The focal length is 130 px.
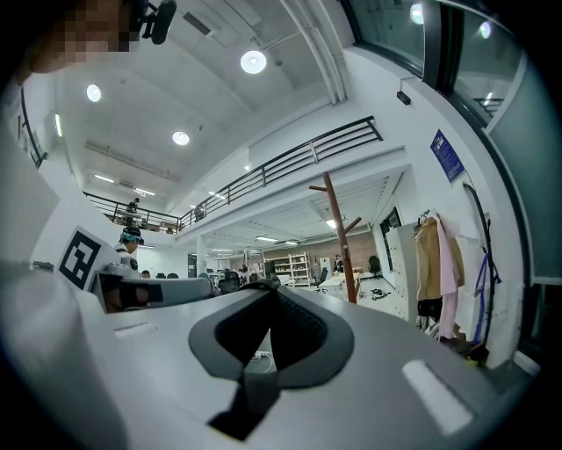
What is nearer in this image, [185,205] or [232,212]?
[232,212]

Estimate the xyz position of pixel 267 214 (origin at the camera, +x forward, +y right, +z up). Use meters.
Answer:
(2.915, -0.278, 0.190)

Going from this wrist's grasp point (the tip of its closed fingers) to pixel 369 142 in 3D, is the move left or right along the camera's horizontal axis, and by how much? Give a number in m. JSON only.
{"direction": "right", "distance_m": 1.678}

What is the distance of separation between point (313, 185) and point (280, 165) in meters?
1.153

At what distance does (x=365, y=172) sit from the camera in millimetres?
1792

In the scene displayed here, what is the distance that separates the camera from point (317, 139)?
2548 millimetres

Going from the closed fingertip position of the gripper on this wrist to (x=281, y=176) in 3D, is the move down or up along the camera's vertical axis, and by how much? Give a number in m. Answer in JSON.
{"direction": "up", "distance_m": 1.094}

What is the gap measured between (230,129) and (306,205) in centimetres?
412.8

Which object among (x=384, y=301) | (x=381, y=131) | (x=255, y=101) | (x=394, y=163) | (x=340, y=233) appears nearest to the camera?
(x=340, y=233)

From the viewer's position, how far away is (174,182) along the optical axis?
19.464ft

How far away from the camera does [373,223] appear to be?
17.859 feet

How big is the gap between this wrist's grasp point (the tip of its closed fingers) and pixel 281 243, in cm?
644.5

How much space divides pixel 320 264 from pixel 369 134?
6.037 metres

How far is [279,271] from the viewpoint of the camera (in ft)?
22.020

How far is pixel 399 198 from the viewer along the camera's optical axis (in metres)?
2.223

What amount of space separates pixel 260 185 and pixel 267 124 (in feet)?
6.511

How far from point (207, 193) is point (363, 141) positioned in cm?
655.9

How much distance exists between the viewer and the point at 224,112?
3.524m

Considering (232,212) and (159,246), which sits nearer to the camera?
(232,212)

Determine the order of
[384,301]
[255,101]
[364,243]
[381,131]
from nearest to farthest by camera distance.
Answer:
[381,131] → [384,301] → [255,101] → [364,243]

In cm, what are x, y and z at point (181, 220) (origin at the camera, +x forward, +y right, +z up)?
(566.6, -484.8, 12.0)

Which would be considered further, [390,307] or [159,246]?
[159,246]

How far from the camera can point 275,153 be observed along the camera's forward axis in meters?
3.244

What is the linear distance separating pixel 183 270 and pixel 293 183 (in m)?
6.913

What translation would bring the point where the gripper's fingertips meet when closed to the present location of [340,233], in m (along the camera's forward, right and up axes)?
(0.428, 0.263, 0.007)

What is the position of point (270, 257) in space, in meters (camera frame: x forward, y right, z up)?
(6.840, -0.476, -1.861)

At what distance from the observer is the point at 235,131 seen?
13.536 ft
